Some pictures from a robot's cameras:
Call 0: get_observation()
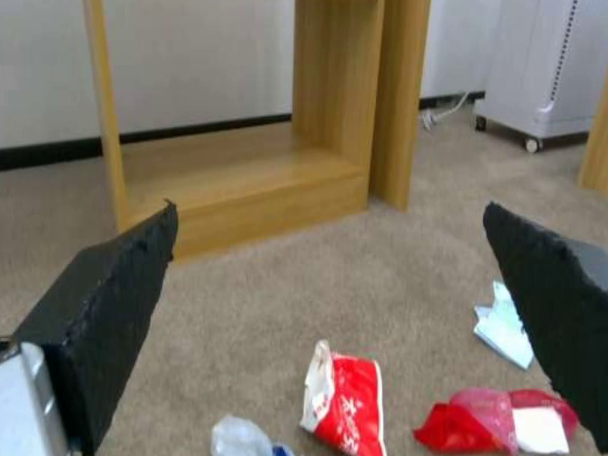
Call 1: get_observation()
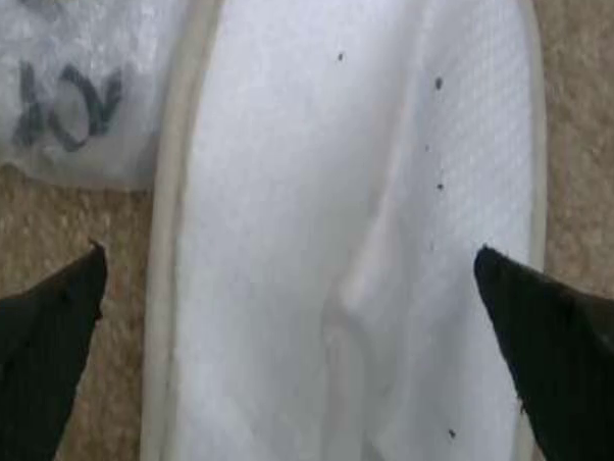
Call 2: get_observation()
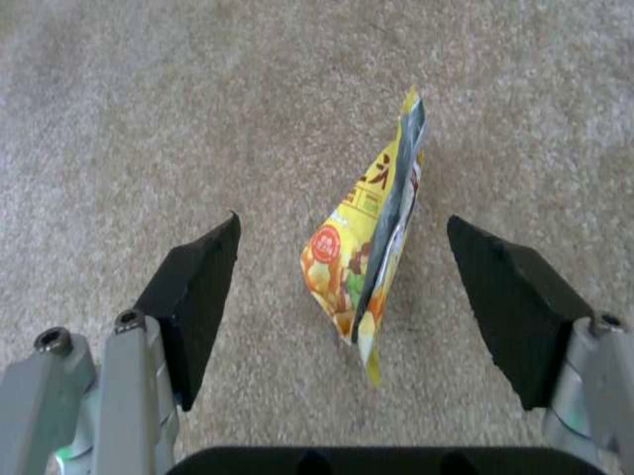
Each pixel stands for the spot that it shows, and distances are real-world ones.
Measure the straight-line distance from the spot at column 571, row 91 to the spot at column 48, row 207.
The real-world distance between the spot at column 571, row 91 and the spot at column 48, row 207 is approximately 40.4 cm.
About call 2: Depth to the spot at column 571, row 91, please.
From the look of it, the spot at column 571, row 91 is 17.4 cm from the camera.
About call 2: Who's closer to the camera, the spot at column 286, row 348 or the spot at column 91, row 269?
Between the spot at column 286, row 348 and the spot at column 91, row 269, the one more in the foreground is the spot at column 286, row 348.
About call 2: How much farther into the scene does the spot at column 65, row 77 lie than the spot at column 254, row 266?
Depth-wise, the spot at column 65, row 77 exceeds the spot at column 254, row 266 by 13.4 cm.
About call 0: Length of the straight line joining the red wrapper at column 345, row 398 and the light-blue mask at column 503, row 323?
The actual distance between the red wrapper at column 345, row 398 and the light-blue mask at column 503, row 323 is close to 32.1 cm.
